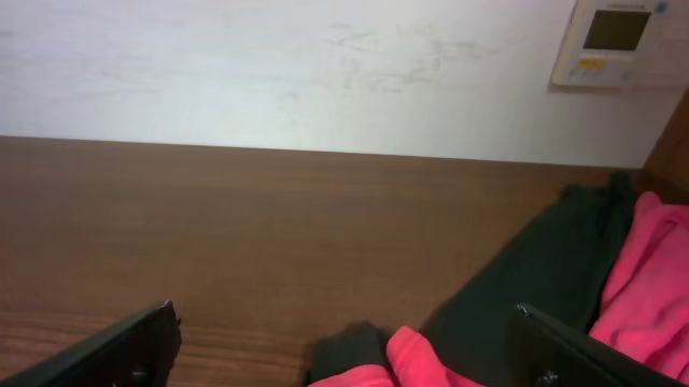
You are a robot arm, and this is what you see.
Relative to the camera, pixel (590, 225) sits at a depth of 420 millimeters.
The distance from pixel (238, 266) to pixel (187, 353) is 101 millimeters.
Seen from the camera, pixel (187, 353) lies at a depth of 269 millimeters.
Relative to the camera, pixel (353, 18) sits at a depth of 531 millimeters.
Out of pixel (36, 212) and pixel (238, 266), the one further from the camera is pixel (36, 212).
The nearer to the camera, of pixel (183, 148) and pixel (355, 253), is pixel (355, 253).
